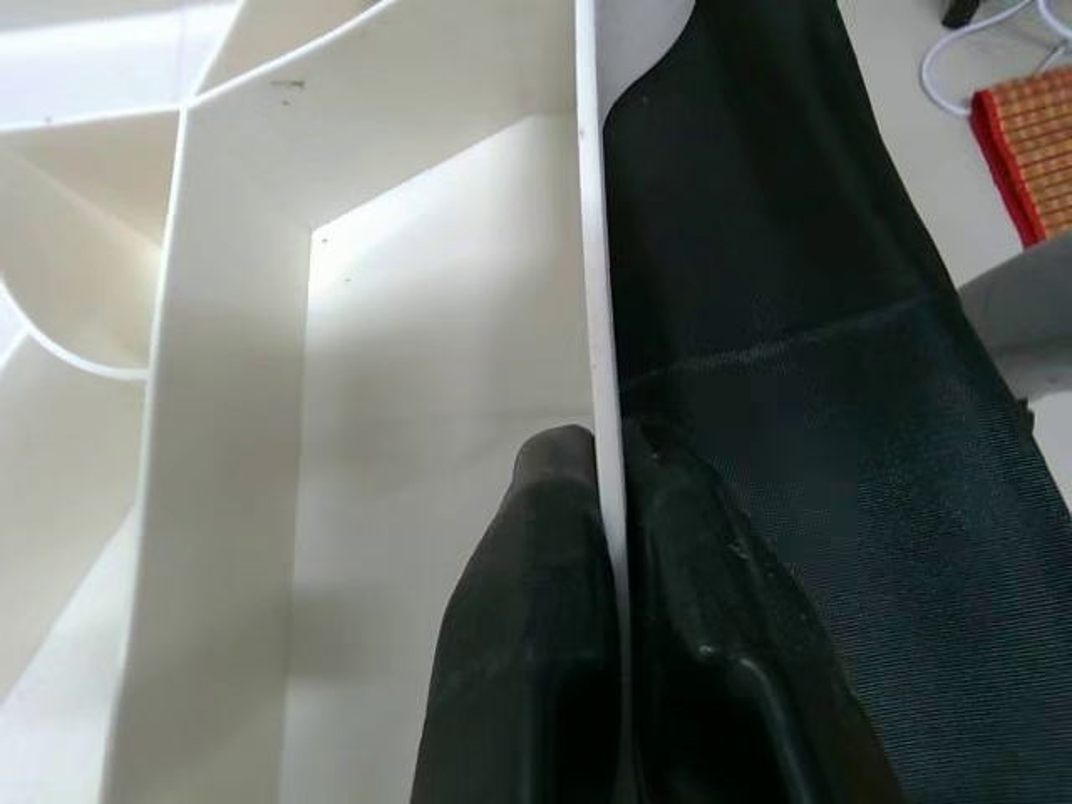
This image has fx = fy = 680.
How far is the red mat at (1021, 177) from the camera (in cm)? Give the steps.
True span ≈ 20.8 cm
Edges: (1021, 77), (1021, 240)
Span in the image = 240 - 77 = 163 px
Distance from the camera = focal length × true span / span in the image = 680 × 20.8 / 163 = 86.8 cm
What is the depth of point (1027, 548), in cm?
10.5
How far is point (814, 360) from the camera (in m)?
0.126
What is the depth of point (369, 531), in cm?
14.4
